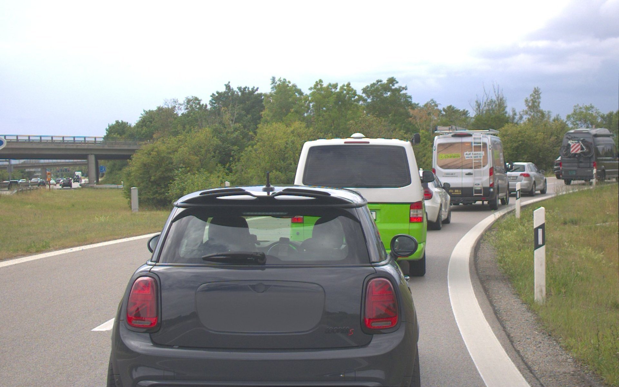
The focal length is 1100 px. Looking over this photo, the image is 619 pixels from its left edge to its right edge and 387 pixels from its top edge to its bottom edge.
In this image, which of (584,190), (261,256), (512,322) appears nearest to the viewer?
(261,256)

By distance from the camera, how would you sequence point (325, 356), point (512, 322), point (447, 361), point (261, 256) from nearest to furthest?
point (325, 356) < point (261, 256) < point (447, 361) < point (512, 322)

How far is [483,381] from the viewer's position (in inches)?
318

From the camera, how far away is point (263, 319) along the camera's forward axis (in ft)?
19.3

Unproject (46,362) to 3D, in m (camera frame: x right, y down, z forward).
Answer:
(-2.06, 1.36, 8.74)

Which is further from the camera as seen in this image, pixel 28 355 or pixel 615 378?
pixel 28 355

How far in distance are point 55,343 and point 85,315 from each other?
189 centimetres

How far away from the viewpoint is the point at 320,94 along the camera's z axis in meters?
73.0

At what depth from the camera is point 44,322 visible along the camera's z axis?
1106 cm

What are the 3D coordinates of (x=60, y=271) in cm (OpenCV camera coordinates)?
(-365, 120, 1634)

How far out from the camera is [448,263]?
17551 millimetres

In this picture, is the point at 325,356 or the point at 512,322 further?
the point at 512,322

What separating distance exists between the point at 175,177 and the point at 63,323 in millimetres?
50529

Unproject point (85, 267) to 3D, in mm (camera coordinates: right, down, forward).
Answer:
(-3381, 1181, 16806)

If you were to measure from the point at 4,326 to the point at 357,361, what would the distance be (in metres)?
6.01

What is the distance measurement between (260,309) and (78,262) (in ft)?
40.8

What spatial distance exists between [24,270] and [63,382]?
28.9 ft

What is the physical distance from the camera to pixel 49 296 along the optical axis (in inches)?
520

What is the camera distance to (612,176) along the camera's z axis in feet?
170

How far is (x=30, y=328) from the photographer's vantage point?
10670 mm

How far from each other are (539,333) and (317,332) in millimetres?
5495

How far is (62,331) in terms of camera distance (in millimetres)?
10495

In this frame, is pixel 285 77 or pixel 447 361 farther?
pixel 285 77
